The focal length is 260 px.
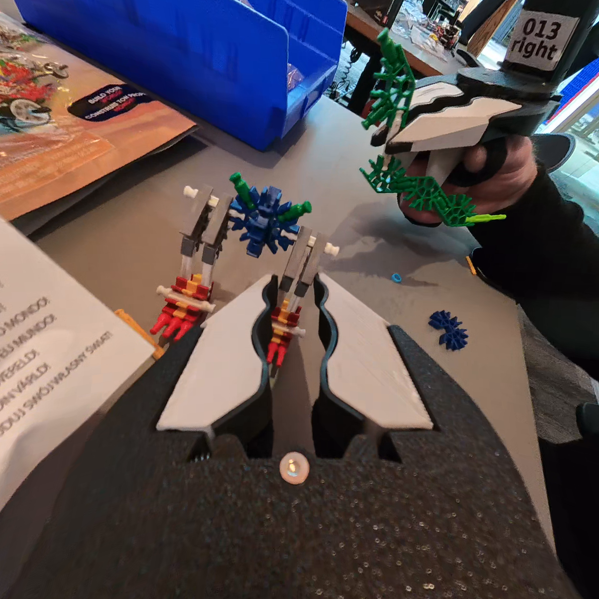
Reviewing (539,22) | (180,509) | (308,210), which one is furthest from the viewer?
(539,22)

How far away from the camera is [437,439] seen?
5.9cm

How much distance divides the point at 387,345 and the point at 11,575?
0.166 m

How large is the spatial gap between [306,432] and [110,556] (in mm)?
129

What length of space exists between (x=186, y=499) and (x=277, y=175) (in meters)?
0.284

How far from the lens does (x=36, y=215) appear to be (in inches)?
6.34

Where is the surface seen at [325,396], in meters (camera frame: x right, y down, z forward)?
(0.007, 0.027, 0.072)

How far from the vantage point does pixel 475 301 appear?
0.277 metres

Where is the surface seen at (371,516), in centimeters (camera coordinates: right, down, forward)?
(1.2, 3.8, 4.4)

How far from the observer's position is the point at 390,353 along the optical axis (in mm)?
83

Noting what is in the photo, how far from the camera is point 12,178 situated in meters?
0.155

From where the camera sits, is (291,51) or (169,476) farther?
(291,51)

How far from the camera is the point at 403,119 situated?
0.156 m

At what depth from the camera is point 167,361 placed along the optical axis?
0.080 metres

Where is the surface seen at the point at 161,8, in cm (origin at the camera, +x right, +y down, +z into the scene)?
(-11.1, -23.5, 21.3)

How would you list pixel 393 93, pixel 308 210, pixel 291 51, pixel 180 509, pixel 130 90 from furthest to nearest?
pixel 291 51 → pixel 130 90 → pixel 393 93 → pixel 308 210 → pixel 180 509

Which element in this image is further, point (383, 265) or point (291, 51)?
point (291, 51)

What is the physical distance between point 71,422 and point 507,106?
27.4 centimetres

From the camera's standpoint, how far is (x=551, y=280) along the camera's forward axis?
28.3cm

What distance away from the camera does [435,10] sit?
83.88 inches

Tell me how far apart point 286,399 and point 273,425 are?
17 millimetres

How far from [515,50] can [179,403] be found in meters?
0.331

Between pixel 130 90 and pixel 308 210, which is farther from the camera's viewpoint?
pixel 130 90
